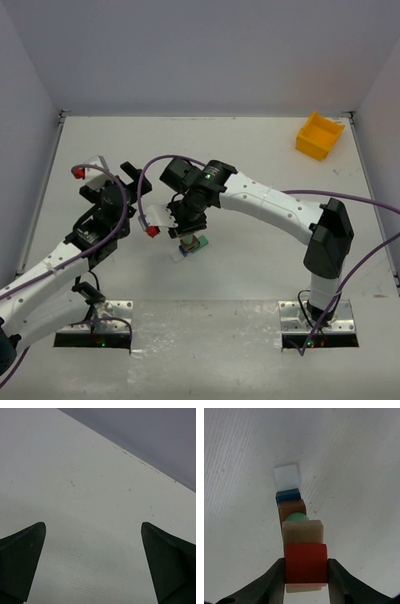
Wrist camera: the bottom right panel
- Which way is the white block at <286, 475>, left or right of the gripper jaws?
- Left!
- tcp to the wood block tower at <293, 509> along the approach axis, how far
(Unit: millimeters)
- 77 millimeters along the approach axis.
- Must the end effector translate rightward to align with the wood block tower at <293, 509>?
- Nope
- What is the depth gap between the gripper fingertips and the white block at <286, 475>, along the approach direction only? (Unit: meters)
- 0.149 meters more.
